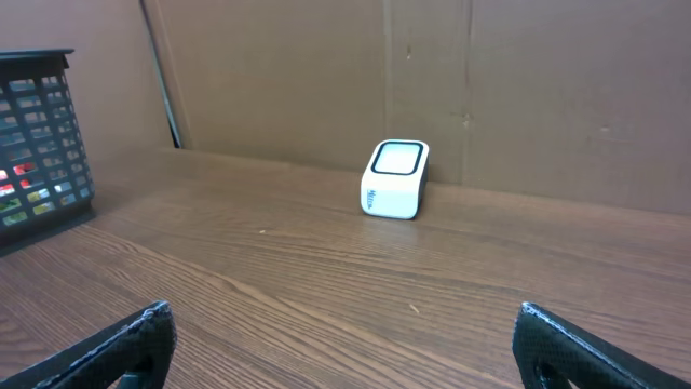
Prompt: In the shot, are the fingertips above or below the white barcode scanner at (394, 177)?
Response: Below

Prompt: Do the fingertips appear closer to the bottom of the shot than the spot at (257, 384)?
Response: No

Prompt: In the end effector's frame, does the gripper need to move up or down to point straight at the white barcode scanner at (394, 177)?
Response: Down

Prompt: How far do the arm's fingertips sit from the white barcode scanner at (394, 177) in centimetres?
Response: About 44.1cm

